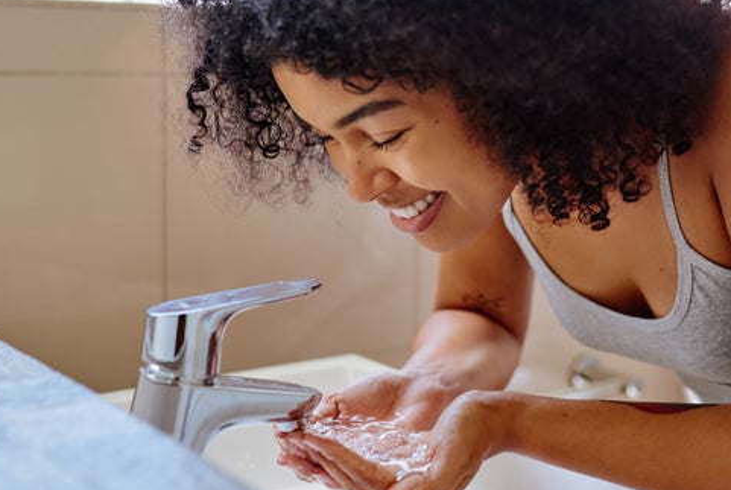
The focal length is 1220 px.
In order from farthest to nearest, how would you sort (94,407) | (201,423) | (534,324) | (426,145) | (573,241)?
(534,324), (573,241), (426,145), (201,423), (94,407)

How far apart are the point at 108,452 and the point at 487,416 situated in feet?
1.51

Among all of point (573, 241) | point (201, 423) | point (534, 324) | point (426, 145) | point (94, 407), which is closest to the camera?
point (94, 407)

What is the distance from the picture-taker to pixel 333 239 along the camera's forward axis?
142 cm

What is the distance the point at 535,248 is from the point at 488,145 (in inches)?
10.9

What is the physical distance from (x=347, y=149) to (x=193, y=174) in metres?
0.43

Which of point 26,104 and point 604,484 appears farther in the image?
point 26,104

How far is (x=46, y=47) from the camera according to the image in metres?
1.20

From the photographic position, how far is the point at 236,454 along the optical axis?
116 cm

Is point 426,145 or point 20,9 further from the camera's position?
point 20,9

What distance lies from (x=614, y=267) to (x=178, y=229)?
475 mm

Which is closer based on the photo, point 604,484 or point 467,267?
point 604,484

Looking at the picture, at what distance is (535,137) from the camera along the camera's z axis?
93 centimetres

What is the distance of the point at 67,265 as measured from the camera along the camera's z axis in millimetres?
1249

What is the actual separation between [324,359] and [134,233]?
241 millimetres

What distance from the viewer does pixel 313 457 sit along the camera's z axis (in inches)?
36.1

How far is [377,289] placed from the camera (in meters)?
1.47

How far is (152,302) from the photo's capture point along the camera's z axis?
4.30 feet

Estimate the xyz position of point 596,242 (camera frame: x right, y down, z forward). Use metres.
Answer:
(0.21, 0.00, 1.13)

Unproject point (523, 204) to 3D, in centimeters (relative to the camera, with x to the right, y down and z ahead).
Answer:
(15, -4, 117)

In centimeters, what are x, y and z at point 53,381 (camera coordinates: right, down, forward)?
(-16, 7, 62)

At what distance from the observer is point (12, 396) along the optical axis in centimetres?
59

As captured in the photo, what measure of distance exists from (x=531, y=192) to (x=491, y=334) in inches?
12.3
